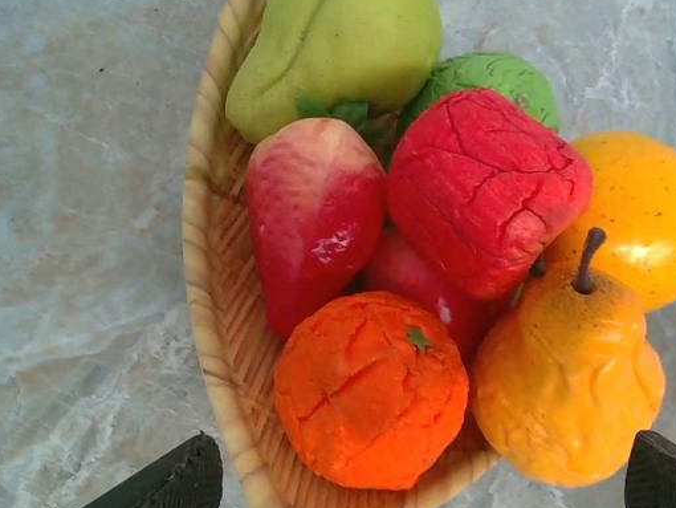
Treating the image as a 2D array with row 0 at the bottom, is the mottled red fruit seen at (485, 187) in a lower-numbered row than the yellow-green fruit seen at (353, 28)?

yes

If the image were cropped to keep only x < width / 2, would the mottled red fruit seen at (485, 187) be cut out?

yes

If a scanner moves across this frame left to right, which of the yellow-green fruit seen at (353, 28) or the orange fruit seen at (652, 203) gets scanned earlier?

the yellow-green fruit

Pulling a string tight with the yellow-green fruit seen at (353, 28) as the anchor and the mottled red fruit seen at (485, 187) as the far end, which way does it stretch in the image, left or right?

right

